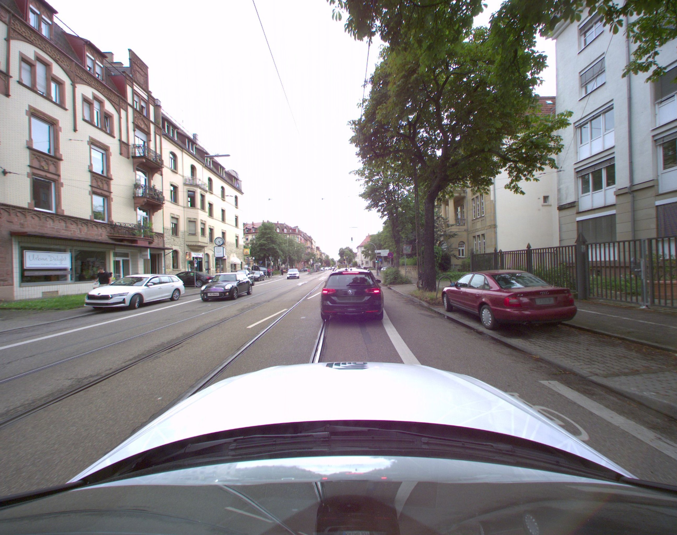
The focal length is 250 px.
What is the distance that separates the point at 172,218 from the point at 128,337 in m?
25.5

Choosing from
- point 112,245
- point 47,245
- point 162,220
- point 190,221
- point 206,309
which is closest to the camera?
point 206,309

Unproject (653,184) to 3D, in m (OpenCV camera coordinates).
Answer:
(14.18, -3.68, 11.56)

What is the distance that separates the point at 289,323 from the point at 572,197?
61.2 feet

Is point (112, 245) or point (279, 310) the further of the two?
point (112, 245)

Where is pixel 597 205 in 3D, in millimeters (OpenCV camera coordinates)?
(14366, -3397, 14330)

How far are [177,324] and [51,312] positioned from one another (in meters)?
7.51

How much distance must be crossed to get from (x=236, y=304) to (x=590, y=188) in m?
20.3

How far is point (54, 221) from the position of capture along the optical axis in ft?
51.0

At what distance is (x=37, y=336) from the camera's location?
21.7ft

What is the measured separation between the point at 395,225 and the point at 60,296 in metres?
22.1

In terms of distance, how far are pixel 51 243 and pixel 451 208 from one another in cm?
3313

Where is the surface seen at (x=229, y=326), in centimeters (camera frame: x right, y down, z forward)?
(-305, 160, 677)

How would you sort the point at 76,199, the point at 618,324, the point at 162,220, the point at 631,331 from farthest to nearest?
1. the point at 162,220
2. the point at 76,199
3. the point at 618,324
4. the point at 631,331

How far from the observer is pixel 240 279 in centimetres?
1432

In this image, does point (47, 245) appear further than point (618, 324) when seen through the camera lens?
Yes

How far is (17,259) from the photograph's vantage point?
45.1 ft

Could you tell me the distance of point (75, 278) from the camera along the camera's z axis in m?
19.4

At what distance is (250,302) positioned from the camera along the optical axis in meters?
11.7

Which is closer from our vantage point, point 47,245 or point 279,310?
point 279,310

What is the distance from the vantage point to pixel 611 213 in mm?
13393

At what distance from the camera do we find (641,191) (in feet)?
39.4

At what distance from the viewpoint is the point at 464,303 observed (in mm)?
7503
